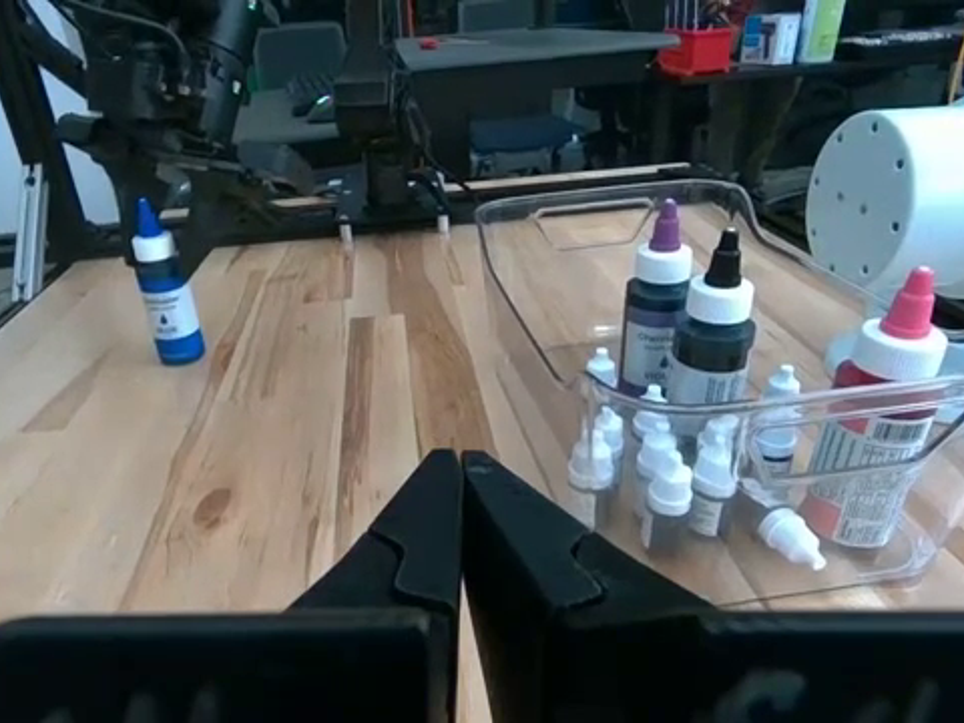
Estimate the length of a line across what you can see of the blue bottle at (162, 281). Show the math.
Real span ≈ 11.9 cm
Edge pixels: (140, 199), (185, 362)
Span in the image = sqrt((185 - 140)^2 + (362 - 199)^2) = 169 px
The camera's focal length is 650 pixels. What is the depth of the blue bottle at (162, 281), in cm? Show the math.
Depth = focal length * real span / span in the image = 650 * 11.9 / 169 = 45.8 cm
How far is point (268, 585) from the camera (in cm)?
29.2
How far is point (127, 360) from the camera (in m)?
0.501
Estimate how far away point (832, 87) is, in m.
2.902
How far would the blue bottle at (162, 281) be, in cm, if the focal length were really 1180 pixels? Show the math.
Depth = focal length * real span / span in the image = 1180 * 11.9 / 169 = 83.1 cm
